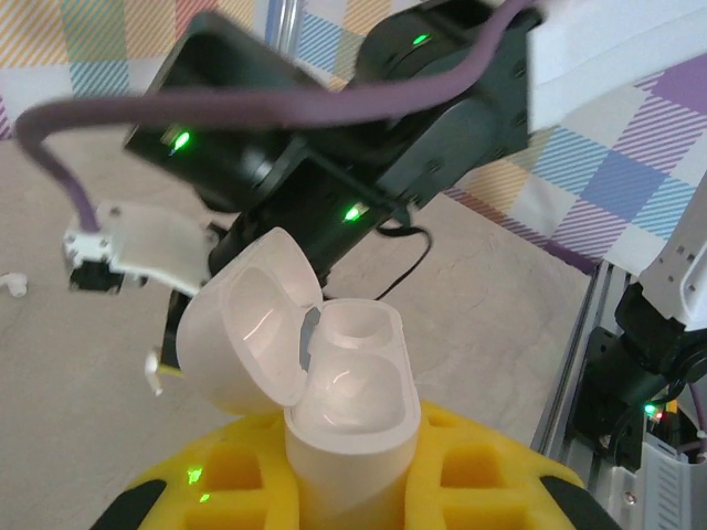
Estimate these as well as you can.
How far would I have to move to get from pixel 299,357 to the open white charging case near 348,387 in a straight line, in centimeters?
The open white charging case near 348,387 lies at a distance from pixel 299,357 of about 0.9cm.
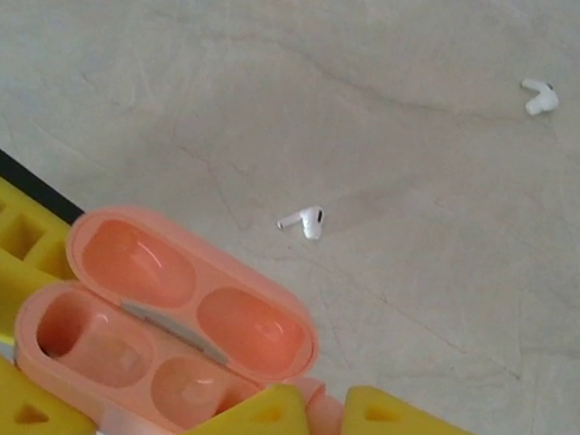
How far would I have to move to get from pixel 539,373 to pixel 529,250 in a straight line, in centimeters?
Pixel 529,250 lies at a distance from pixel 539,373 of about 8.2cm.
